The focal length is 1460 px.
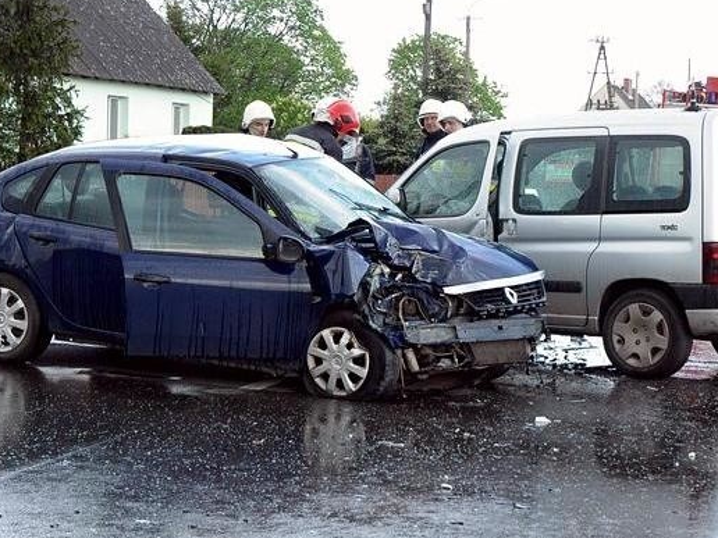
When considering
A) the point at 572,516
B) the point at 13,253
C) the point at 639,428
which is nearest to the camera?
the point at 572,516

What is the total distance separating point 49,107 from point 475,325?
68.5ft

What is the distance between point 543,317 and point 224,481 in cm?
348

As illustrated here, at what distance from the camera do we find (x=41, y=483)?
22.6ft

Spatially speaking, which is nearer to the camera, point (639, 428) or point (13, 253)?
point (639, 428)

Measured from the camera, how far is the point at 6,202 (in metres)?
10.6

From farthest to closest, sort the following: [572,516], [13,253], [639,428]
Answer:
[13,253], [639,428], [572,516]

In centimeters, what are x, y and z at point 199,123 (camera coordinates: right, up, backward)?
(-540, 496, -4998)

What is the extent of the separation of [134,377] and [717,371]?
15.1 ft

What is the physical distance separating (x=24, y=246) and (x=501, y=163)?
370 centimetres

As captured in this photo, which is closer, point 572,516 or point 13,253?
point 572,516

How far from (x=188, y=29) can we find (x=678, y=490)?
7280 centimetres

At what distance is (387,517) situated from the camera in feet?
20.9

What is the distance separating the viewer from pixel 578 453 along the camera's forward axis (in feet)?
26.1

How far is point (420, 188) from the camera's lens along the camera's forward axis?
12.0 metres

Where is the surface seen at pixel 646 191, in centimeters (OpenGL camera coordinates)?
(211, 57, -1065)

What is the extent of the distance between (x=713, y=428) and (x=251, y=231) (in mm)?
3195

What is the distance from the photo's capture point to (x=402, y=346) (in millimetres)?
9185

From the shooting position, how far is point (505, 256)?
9.95 meters

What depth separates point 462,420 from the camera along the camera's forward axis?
8.84 m

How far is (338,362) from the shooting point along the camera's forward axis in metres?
9.30

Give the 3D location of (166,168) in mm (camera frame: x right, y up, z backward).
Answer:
(-1294, 673, -9903)

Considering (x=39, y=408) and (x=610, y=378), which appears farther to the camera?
(x=610, y=378)
